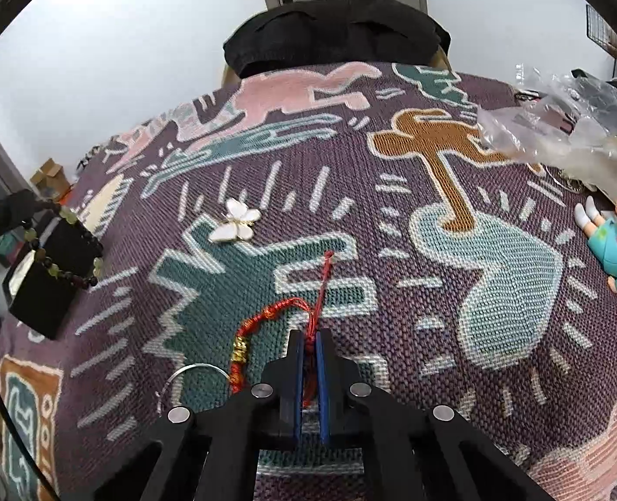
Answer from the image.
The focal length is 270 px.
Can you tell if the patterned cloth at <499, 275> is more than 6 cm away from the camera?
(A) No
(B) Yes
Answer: B
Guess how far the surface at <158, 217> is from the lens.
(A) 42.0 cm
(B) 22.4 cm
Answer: B
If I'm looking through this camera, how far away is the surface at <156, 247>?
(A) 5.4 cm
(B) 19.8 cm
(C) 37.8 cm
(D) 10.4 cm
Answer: B
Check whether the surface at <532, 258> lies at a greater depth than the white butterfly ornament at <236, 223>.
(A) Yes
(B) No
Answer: B
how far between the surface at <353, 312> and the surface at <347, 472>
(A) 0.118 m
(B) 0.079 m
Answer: B
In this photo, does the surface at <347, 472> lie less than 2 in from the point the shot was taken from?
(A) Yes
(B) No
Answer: B
